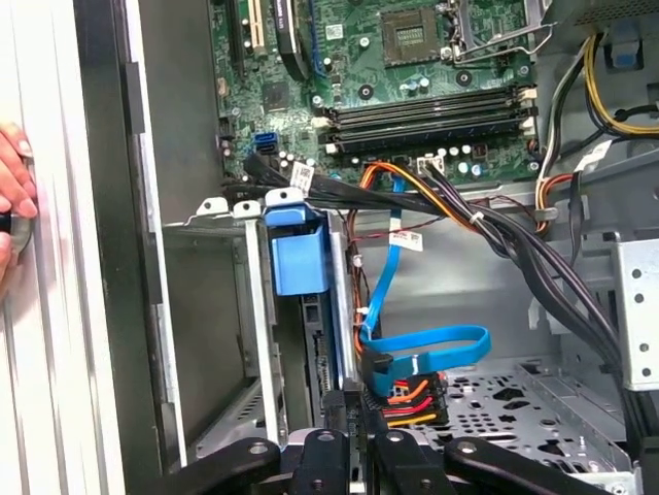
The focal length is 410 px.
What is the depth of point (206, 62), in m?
0.319
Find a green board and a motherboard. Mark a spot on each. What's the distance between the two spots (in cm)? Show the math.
Green board: at (344, 23), depth: about 32.1 cm
Motherboard: at (335, 87), depth: about 32.2 cm
Offset in the image plane: about 5.1 cm
Depth offset = 32.2 - 32.1 = 0.1 cm
Distance = sqrt(offset in the image plane^2 + depth offset^2) = sqrt(5.1^2 + 0.1^2) = 5.1 cm
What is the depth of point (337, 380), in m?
0.193
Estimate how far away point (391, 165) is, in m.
0.279
